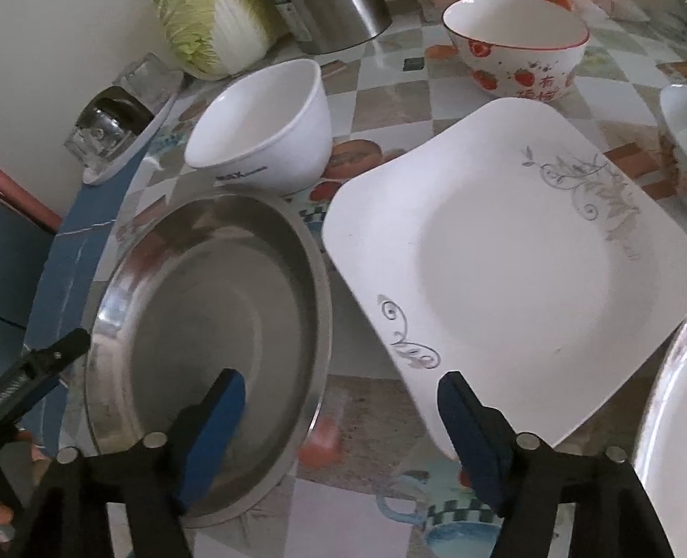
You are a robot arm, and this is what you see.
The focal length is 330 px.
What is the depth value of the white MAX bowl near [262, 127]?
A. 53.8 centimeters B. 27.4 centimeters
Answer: B. 27.4 centimeters
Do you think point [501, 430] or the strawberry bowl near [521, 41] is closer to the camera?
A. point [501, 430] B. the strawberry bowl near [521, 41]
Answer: A. point [501, 430]
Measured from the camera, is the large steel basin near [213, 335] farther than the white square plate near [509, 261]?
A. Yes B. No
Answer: A. Yes
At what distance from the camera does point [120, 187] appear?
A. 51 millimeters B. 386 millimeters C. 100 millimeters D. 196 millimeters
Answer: B. 386 millimeters
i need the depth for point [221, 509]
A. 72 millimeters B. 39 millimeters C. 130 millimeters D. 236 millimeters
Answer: C. 130 millimeters
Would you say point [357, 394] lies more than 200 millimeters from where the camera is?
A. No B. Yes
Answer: A. No
